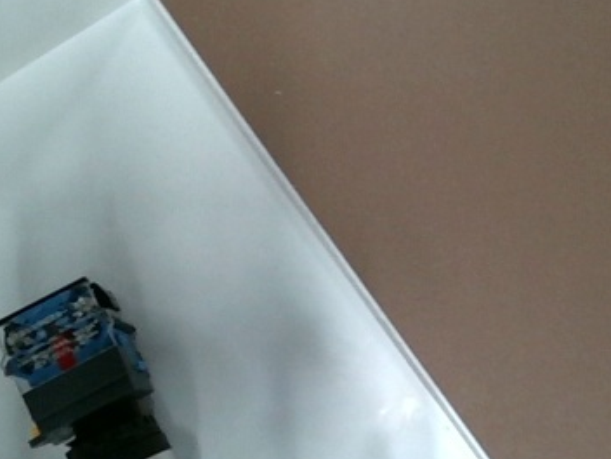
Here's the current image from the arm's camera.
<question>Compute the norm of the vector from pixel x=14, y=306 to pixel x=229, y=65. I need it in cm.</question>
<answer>Roughly 15.0 centimetres.</answer>
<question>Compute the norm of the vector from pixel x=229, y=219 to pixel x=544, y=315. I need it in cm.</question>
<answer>Roughly 15.1 centimetres.</answer>
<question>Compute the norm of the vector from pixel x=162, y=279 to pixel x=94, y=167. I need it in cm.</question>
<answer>Roughly 4.9 centimetres.</answer>
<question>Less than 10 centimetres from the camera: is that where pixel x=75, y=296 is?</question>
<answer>no</answer>
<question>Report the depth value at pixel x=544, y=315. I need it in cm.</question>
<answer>Looks like 29.9 centimetres.</answer>
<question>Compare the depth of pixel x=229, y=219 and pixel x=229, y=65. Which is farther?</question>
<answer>It would be pixel x=229, y=65.</answer>
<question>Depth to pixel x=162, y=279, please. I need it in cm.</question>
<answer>It's 24.2 centimetres away.</answer>
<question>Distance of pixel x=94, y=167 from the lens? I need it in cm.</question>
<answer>Its depth is about 25.1 centimetres.</answer>
